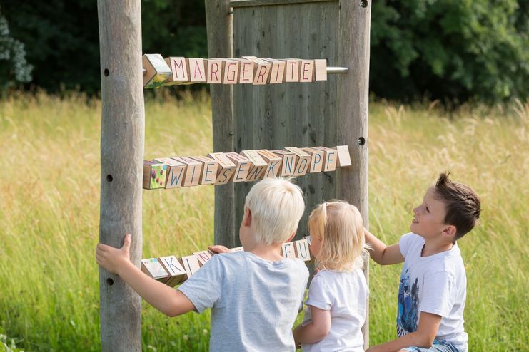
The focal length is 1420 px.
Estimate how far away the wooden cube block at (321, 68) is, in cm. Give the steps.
Opposite edges: (320, 59), (320, 81)
Physical size ≈ 10.2 cm
Apparent size = 81 - 59 = 22 px
Depth = focal length · physical size / apparent size = 1420 · 10.2 / 22 = 658.4 cm
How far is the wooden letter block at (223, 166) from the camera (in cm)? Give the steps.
Opposite edges: (221, 152), (221, 184)
Physical size ≈ 13.1 cm
Apparent size = 184 - 152 = 32 px
Depth = focal length · physical size / apparent size = 1420 · 13.1 / 32 = 581.3 cm
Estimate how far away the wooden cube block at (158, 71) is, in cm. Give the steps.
Opposite edges: (156, 53), (156, 87)
Physical size ≈ 12.8 cm
Apparent size = 87 - 53 = 34 px
Depth = focal length · physical size / apparent size = 1420 · 12.8 / 34 = 534.6 cm
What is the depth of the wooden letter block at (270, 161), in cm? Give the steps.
Opposite edges: (265, 149), (265, 177)
Physical size ≈ 12.2 cm
Apparent size = 177 - 149 = 28 px
Depth = focal length · physical size / apparent size = 1420 · 12.2 / 28 = 618.7 cm
